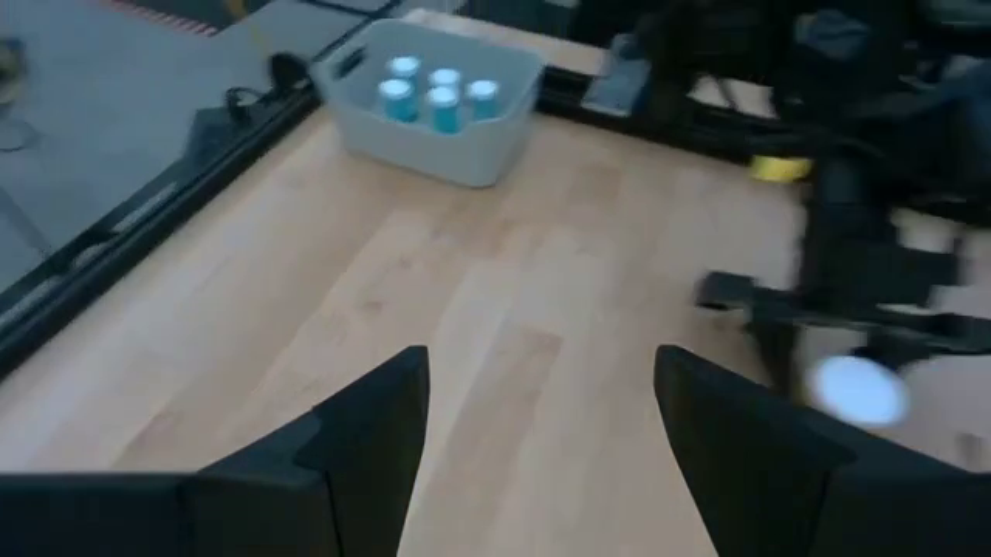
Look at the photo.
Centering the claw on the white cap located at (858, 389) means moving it 0.20 meters to the right and 0.10 meters down.
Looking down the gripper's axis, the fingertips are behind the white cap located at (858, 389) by 0.16 meters.
